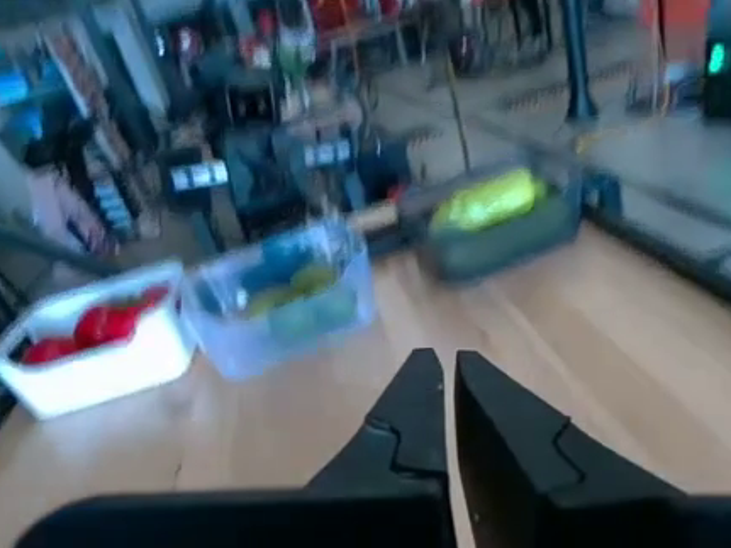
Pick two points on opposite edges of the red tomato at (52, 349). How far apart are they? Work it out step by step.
True size ≈ 5.5 cm
Opposite edges: (25, 354), (76, 345)
Size in pixels = √((76 - 25)² + (354 - 345)²) = 52 px
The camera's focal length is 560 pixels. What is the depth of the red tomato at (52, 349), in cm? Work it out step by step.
Depth = focal length × true size / size in pixels = 560 × 5.5 / 52 = 59.2 cm
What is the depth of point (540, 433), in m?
0.07
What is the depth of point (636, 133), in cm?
335.1
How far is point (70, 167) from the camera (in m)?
1.99
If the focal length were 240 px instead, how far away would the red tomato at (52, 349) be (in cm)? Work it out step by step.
Depth = focal length × true size / size in pixels = 240 × 5.5 / 52 = 25.4 cm
